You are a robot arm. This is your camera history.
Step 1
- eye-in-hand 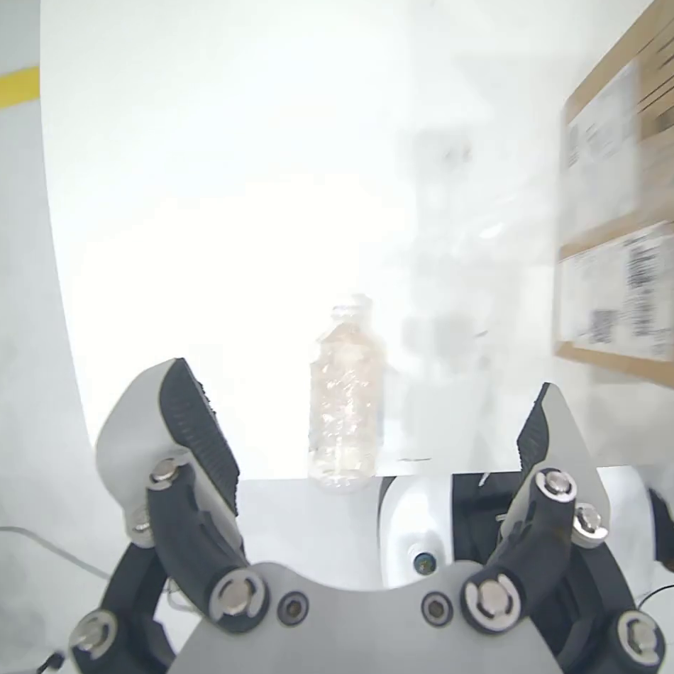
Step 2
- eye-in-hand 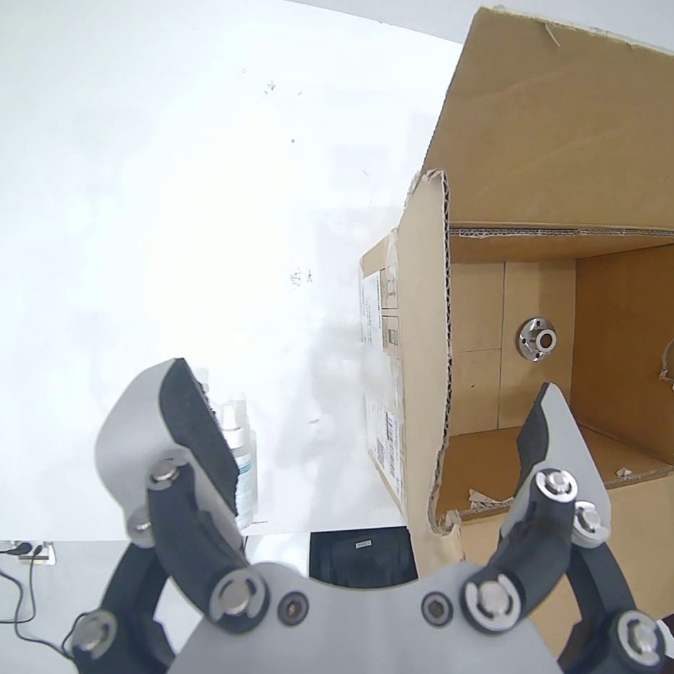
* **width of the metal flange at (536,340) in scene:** 0.05 m
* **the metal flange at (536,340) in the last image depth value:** 0.44 m
